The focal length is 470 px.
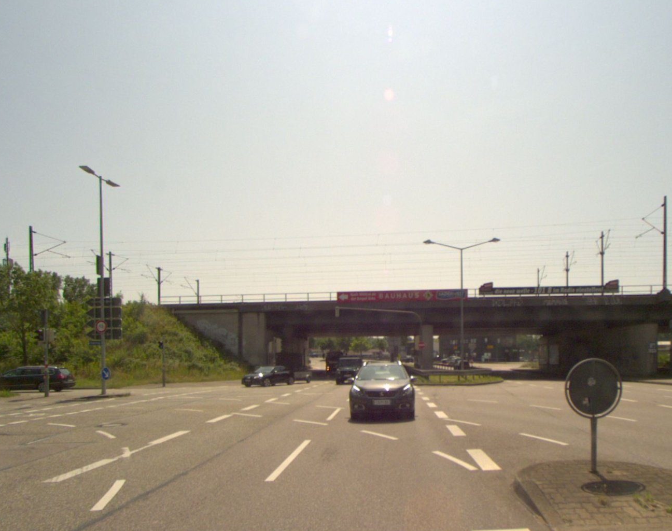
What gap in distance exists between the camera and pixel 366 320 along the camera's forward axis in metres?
45.9

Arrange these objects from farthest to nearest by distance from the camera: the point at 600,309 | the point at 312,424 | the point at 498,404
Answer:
1. the point at 600,309
2. the point at 498,404
3. the point at 312,424

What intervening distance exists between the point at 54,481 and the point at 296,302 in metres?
38.7

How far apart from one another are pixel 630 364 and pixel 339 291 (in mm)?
28218

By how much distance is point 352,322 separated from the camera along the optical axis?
46.1 meters

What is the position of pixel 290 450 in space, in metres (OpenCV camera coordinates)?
(-0.86, 3.47, 8.57)

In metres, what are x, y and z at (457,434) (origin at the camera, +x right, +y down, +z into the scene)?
(2.61, 3.58, 9.48)

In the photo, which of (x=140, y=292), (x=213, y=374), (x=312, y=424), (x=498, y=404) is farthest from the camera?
(x=140, y=292)

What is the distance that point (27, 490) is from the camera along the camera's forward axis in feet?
21.8

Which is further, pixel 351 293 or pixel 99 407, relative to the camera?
pixel 351 293

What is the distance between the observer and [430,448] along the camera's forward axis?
26.8 feet

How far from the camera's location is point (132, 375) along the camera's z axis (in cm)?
3661

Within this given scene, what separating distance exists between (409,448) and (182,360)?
3447 centimetres

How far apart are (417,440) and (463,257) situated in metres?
26.5

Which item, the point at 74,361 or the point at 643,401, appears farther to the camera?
the point at 74,361

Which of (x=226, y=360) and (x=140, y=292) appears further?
(x=140, y=292)

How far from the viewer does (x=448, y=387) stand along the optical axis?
25.7m

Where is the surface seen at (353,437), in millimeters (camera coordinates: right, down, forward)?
(387, 3690, 9784)

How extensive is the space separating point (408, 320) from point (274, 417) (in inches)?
1266

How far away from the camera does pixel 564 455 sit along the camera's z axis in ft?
23.1

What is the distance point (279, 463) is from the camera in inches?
298

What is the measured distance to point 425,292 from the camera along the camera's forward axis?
141 ft

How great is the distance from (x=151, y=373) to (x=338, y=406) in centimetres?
2469
